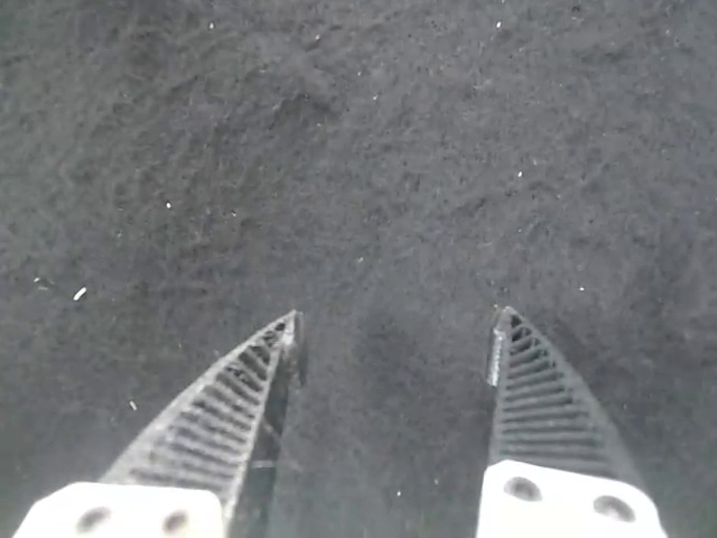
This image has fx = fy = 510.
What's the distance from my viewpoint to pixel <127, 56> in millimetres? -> ~155 mm
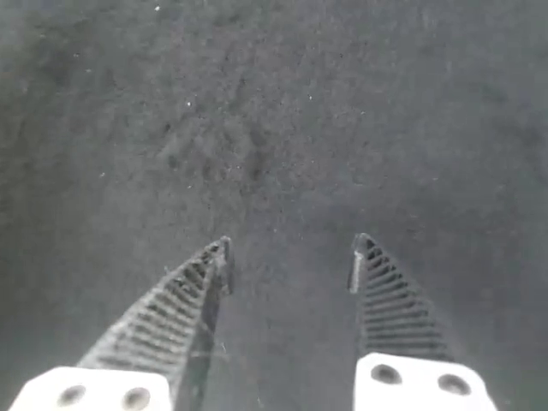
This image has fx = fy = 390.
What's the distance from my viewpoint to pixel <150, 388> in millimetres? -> ~73 mm
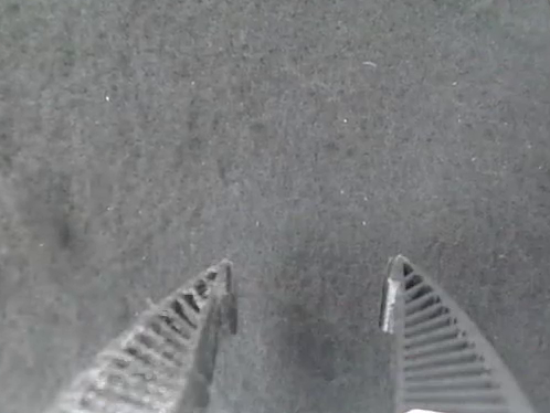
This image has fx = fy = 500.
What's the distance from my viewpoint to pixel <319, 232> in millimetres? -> ~145 mm
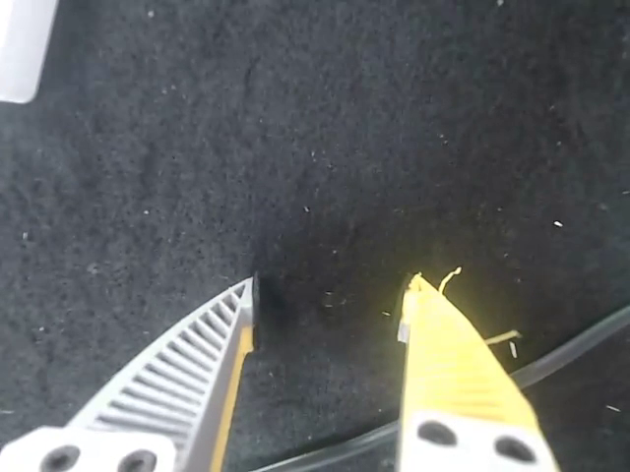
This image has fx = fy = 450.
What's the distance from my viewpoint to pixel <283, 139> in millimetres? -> ~116 mm
